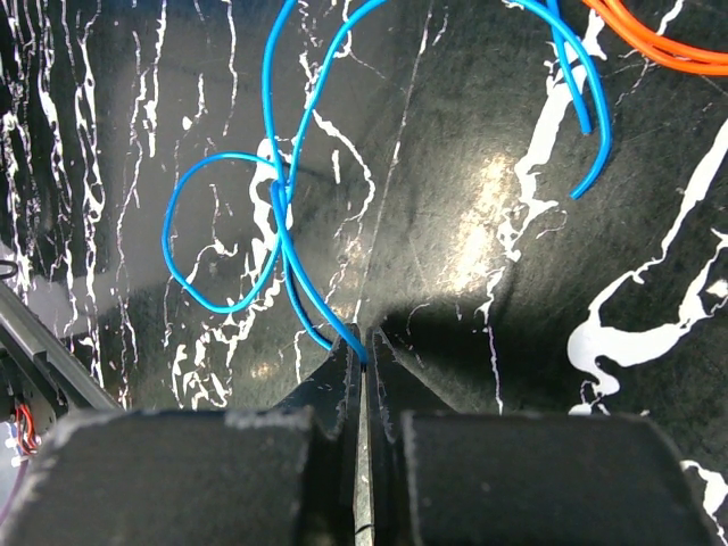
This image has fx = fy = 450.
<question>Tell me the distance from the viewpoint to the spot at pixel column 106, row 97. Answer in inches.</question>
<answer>Somewhere near 9.5 in.</answer>
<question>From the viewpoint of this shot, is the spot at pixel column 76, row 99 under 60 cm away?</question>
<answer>Yes.</answer>
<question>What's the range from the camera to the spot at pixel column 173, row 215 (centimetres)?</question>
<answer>The spot at pixel column 173, row 215 sits about 21.9 cm away.</answer>
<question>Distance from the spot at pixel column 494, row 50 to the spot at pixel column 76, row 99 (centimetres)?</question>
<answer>They're about 25.6 cm apart.</answer>
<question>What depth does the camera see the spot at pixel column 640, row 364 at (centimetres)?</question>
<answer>I'd say 10.7 cm.</answer>
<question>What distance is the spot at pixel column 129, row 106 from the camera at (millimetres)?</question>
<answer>Maybe 227 mm.</answer>
